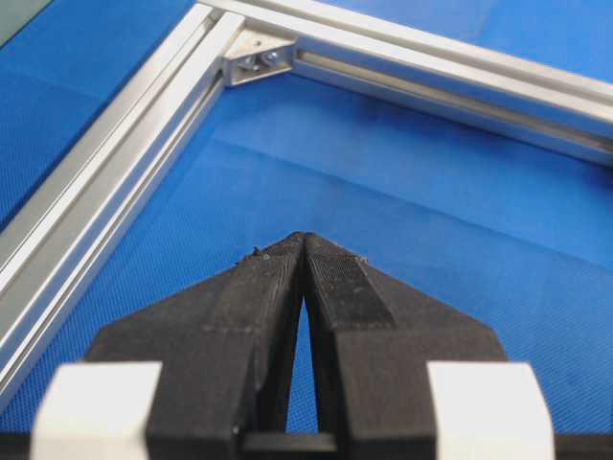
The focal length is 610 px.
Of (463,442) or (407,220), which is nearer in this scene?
(463,442)

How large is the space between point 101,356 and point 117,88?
27.5 cm

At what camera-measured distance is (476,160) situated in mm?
310

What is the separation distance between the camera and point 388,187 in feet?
0.968

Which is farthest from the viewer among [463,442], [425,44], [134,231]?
[425,44]

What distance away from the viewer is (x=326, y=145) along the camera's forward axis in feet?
1.015

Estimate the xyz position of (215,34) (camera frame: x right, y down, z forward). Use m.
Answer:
(-0.041, -0.100, 0.317)

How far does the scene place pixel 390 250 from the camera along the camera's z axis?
27.3 cm

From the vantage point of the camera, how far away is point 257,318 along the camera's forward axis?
8.5cm

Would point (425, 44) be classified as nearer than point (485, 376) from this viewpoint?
No

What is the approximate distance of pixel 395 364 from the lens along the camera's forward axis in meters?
0.072

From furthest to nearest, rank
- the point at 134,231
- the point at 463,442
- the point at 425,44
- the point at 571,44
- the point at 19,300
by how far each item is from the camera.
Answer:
the point at 571,44 → the point at 425,44 → the point at 134,231 → the point at 19,300 → the point at 463,442

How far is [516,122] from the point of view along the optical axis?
12.32 inches

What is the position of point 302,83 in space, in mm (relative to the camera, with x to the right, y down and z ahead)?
(4, -78, 336)

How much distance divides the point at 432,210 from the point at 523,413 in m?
0.228

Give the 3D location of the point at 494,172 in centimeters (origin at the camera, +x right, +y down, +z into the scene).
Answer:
(10.0, -2.7, 30.6)

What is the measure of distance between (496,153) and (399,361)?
0.263 meters

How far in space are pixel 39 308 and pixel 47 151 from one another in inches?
4.02

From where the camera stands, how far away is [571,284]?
10.56 inches

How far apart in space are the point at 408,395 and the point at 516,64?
0.284 meters

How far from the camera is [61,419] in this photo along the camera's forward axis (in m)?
0.065

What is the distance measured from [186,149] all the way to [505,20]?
227 millimetres

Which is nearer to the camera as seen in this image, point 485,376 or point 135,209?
point 485,376
